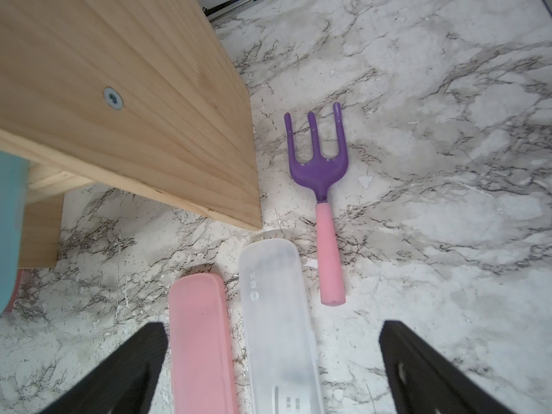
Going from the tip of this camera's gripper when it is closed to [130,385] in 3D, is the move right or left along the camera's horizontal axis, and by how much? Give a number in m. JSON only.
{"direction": "left", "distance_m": 0.050}

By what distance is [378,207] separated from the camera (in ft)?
0.868

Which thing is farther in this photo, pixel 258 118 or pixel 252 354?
pixel 258 118

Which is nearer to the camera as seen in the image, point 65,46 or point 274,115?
point 65,46

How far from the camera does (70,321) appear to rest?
1.165 feet

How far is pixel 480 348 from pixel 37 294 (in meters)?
0.625

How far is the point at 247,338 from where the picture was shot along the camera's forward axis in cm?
26.5

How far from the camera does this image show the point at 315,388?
0.782 feet

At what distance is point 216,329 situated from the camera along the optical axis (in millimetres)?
272

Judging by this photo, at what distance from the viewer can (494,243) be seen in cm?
23.0

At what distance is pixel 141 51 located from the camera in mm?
134

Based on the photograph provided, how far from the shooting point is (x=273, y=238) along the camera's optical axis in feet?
0.952

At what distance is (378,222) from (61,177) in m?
0.267

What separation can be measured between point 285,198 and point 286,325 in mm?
137

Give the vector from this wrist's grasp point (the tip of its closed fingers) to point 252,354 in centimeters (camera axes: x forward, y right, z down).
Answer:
(16.9, -2.8, 10.6)

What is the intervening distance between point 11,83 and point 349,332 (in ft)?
0.951

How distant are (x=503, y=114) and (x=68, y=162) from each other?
36.5 cm

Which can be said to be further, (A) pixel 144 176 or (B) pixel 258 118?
(B) pixel 258 118

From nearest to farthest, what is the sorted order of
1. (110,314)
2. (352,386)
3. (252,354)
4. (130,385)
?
(130,385)
(352,386)
(252,354)
(110,314)

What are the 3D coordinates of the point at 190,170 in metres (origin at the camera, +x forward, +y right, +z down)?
(0.165, -0.062, -0.024)

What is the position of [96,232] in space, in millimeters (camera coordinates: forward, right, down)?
(377, -303, 40)

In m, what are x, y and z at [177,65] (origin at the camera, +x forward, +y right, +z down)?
(0.169, -0.074, -0.099)

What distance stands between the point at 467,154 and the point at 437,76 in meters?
0.094

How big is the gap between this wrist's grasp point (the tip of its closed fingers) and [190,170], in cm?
12.1

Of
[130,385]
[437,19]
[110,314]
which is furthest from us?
[110,314]

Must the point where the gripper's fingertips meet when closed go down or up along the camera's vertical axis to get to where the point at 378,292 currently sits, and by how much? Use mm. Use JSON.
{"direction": "down", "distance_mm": 33}

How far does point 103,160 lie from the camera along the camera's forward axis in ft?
0.333
